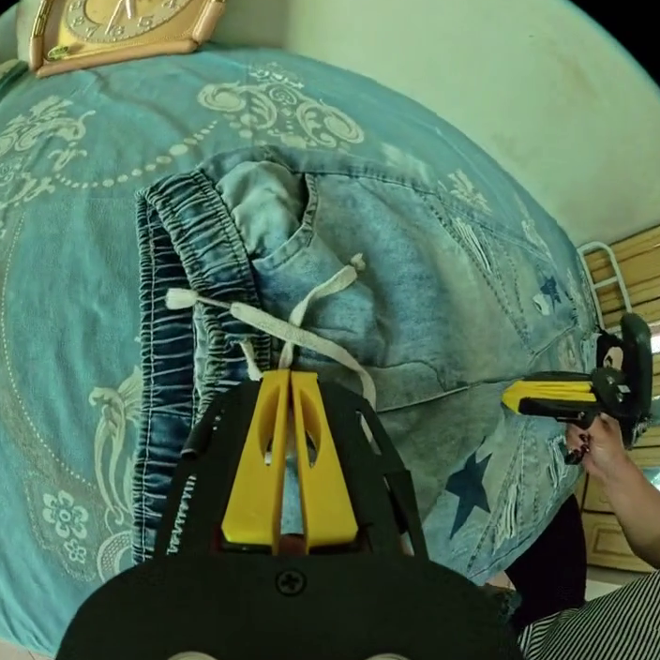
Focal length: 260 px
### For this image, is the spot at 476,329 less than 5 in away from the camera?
No

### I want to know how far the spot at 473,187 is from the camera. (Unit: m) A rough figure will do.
Estimated at 0.53 m.

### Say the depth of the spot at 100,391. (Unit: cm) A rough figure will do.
It's about 14 cm away.

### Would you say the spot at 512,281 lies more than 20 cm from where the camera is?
Yes

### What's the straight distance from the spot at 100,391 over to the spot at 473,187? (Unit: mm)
~737 mm

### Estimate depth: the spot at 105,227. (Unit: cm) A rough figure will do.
Estimated at 18 cm.

